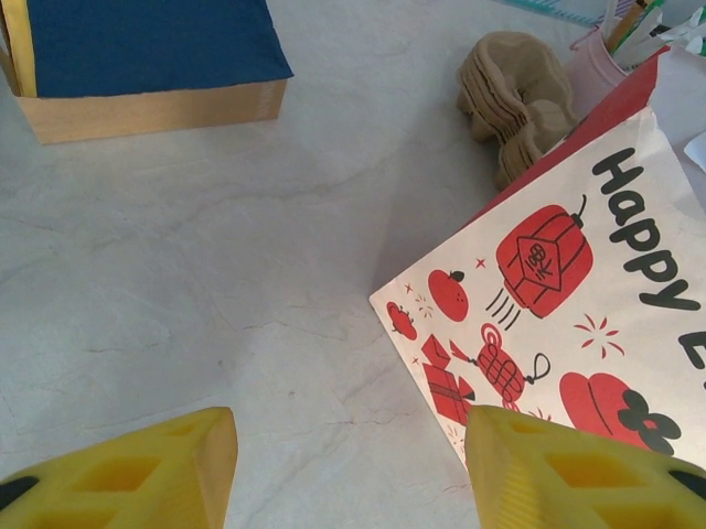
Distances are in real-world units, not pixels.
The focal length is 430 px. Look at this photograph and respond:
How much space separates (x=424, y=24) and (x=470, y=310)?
0.438 meters

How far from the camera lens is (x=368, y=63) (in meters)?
0.497

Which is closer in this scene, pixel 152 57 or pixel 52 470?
pixel 52 470

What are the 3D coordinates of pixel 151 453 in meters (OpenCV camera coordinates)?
(-0.032, 0.031, 0.070)

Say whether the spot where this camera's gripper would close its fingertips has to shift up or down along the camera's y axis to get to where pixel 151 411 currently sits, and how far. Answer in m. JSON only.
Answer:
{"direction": "down", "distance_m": 0.070}

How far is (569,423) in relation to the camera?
0.741 ft

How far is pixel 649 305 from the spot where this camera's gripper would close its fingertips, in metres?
0.143

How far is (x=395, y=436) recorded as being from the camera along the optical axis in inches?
14.08

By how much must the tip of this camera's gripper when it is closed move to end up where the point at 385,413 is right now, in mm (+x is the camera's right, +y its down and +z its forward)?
(32, 89, 269)

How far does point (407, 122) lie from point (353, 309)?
229 millimetres

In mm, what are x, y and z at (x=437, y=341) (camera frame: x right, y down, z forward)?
(68, 56, 325)

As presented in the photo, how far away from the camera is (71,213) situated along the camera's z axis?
33.9 centimetres

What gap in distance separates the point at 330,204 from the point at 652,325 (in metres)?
0.292

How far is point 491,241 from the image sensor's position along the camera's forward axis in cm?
24.1

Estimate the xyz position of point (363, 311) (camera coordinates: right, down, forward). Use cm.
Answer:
(1.5, 4.1, 38.8)

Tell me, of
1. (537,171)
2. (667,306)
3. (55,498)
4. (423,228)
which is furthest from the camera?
(423,228)

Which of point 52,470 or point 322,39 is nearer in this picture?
point 52,470

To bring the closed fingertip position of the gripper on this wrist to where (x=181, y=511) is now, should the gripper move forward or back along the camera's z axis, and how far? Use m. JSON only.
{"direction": "back", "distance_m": 0.028}

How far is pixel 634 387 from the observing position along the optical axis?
0.185 m

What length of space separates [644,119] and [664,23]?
356 mm

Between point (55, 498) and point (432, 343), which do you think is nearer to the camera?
point (55, 498)

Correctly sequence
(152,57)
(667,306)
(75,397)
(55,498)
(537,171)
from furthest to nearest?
(152,57) > (75,397) > (537,171) > (667,306) > (55,498)

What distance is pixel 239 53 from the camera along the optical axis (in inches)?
15.26

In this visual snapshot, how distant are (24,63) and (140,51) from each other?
8.6cm

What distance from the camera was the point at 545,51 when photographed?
473mm

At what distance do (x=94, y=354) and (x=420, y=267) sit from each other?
24.3 cm

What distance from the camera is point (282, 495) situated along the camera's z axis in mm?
317
